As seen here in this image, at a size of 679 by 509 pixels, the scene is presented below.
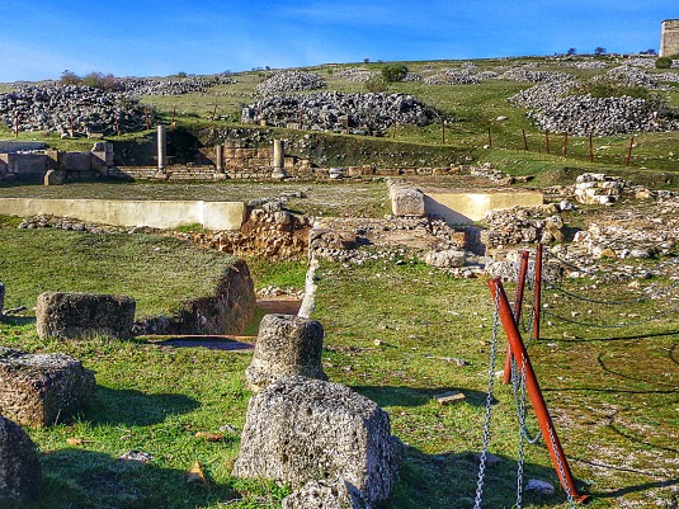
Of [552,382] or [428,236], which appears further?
[428,236]

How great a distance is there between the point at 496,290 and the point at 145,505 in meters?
3.19

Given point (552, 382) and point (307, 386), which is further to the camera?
point (552, 382)

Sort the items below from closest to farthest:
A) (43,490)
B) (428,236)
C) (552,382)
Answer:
(43,490), (552,382), (428,236)

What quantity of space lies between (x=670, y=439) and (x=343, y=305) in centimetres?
720

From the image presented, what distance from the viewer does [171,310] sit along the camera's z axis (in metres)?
12.1

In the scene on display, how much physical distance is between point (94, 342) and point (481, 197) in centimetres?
1377

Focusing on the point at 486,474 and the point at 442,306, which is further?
the point at 442,306

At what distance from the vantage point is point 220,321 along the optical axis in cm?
1356

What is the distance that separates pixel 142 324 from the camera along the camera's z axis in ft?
36.8

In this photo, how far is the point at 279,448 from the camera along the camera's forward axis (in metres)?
5.54

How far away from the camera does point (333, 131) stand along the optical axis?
114ft

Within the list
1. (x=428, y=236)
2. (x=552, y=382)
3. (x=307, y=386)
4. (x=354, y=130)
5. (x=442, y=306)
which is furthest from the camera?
(x=354, y=130)

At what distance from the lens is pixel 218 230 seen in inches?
771

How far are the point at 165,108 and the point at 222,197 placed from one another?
20.1 m

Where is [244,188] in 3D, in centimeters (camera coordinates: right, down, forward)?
(-315, -218, 2523)

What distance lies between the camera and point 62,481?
5.18 meters

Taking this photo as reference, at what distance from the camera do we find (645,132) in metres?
32.7

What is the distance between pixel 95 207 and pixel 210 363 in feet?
38.7

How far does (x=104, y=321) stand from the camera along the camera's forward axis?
9829mm

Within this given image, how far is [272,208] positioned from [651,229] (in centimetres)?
906

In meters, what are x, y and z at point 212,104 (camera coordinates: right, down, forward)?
(-7.17, -8.45, 42.99)

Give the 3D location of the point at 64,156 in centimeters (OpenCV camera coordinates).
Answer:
(-976, -347, 2670)
